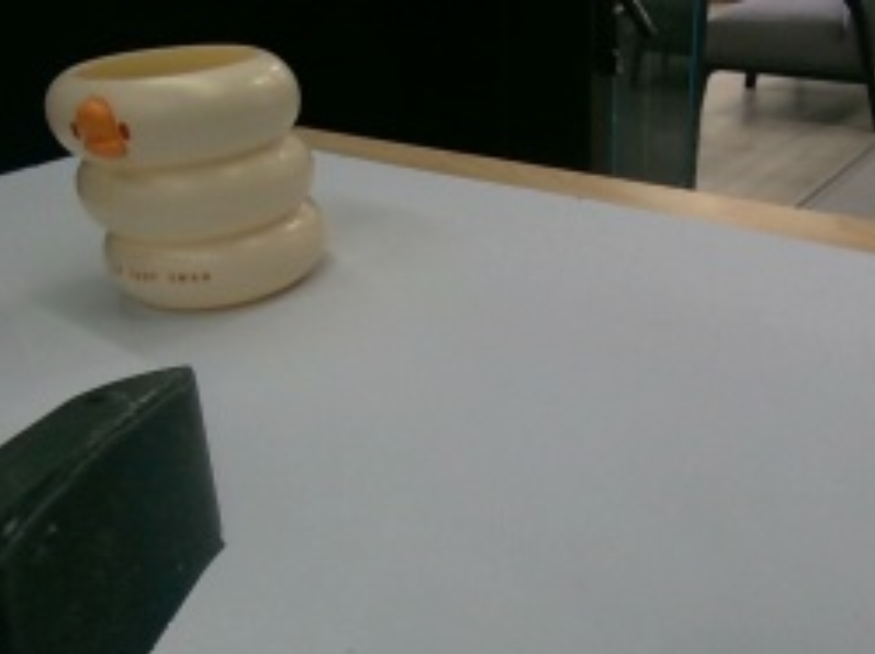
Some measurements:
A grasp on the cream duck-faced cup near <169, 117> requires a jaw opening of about 9.7 cm.
